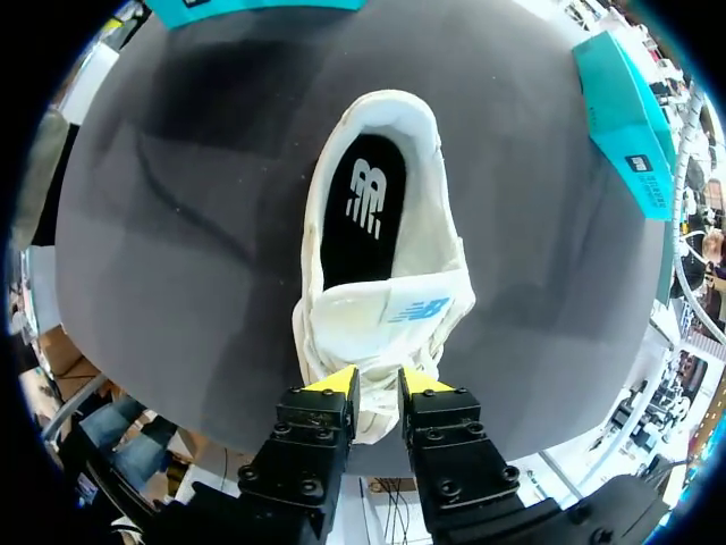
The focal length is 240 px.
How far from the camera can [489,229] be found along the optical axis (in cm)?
23.4

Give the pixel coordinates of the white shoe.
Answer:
(374, 285)

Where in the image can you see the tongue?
(381,325)

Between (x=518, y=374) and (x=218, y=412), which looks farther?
(x=518, y=374)

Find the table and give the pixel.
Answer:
(170,226)

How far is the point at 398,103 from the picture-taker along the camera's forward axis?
92 mm

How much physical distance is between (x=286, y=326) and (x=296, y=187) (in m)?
0.133

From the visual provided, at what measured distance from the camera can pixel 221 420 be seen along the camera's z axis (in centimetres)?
23.0

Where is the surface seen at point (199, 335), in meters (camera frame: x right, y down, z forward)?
(-0.203, 0.063, 0.207)

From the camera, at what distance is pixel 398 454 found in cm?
27.9

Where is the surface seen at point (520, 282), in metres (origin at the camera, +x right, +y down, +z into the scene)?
(0.170, 0.003, 0.253)

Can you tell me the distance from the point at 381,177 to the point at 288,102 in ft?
0.446

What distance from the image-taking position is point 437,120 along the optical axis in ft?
0.669

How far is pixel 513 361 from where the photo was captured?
0.906 feet

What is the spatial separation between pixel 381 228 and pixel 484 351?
0.197 metres

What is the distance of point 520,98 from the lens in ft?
0.683

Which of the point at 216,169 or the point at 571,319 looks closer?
the point at 216,169

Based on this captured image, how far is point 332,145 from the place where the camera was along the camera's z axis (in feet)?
0.381

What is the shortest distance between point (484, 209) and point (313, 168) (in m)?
0.178

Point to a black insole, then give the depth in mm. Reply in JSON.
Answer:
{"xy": [363, 215], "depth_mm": 179}

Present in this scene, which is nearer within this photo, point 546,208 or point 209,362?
point 209,362
